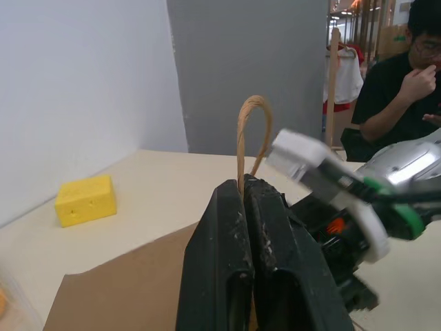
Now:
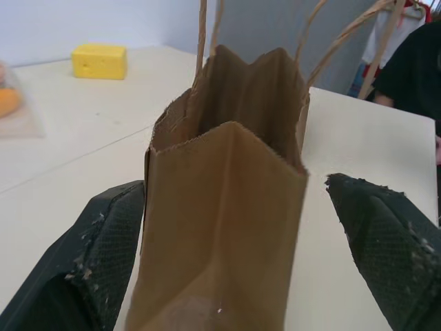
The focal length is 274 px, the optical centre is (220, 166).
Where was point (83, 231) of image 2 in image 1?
on the gripper
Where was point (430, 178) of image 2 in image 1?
out of view
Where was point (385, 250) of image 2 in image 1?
on the gripper
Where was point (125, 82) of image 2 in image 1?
[119, 217]
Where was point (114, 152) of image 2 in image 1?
out of view
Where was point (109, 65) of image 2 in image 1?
[99, 203]
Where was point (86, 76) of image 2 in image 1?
[74, 223]
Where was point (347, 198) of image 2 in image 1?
on the gripper
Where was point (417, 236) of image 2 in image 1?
on the gripper
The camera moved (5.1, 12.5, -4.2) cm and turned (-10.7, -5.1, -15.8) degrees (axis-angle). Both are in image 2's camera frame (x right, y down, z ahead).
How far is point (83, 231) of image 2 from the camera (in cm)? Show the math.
Same point in image 1: it moves with the camera, so can't triangulate
Depth by eye ≈ 6.4 cm
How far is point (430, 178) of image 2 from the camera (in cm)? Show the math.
Same point in image 1: out of view, so can't triangulate
Depth by eye ≈ 37.2 cm
